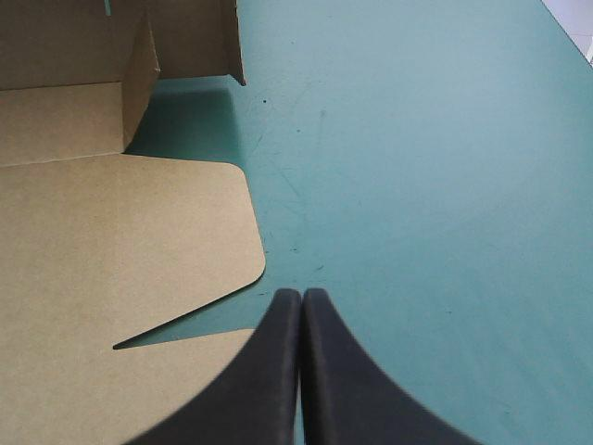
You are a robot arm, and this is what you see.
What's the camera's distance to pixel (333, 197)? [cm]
Around 37.1 centimetres.
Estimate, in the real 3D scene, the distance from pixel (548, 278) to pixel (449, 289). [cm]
They're about 7.4 centimetres apart.
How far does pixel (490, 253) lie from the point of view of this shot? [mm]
Roughly 338 millimetres.
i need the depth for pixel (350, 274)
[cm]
Roughly 31.8 centimetres from the viewpoint.
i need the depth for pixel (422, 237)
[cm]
Maybe 34.5 centimetres.
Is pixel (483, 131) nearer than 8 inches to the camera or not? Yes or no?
No
